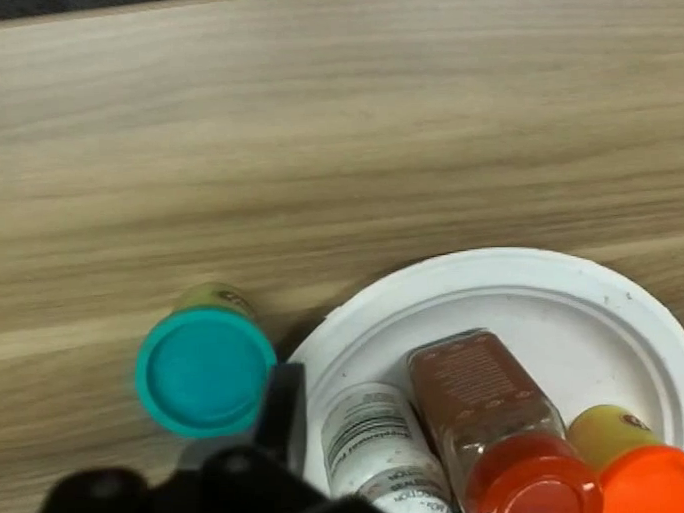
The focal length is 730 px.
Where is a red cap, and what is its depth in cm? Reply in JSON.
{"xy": [534, 495], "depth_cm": 23.5}
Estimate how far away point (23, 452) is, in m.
0.322
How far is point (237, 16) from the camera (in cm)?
28.1
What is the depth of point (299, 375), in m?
0.145
